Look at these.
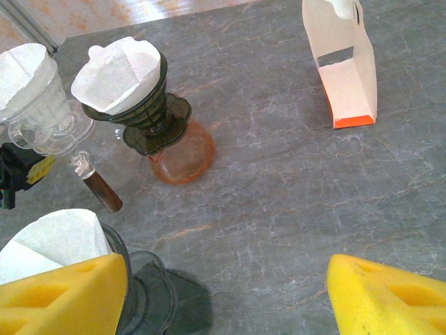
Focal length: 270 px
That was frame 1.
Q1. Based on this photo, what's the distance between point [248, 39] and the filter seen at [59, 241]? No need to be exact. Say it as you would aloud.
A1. forty-nine centimetres

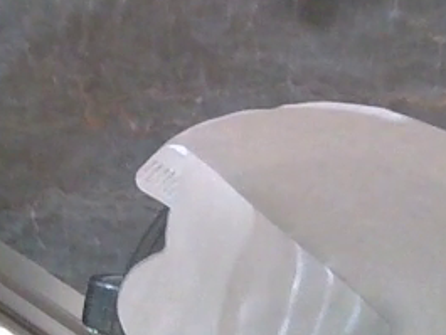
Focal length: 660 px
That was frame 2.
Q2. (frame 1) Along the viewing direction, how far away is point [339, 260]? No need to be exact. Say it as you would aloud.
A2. eight centimetres

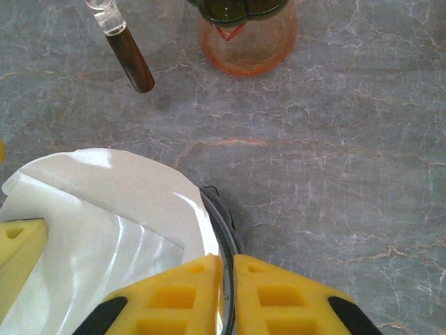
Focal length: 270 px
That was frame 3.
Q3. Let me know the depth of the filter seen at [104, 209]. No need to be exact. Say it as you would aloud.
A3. twelve centimetres

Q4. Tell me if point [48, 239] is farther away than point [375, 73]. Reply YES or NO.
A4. NO

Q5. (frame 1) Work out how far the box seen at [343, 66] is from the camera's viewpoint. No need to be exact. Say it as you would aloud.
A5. forty-three centimetres

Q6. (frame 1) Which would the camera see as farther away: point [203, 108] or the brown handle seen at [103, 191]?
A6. point [203, 108]

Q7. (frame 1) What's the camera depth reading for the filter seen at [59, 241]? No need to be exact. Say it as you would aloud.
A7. twenty centimetres

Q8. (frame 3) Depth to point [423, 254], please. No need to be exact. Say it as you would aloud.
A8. twenty-five centimetres

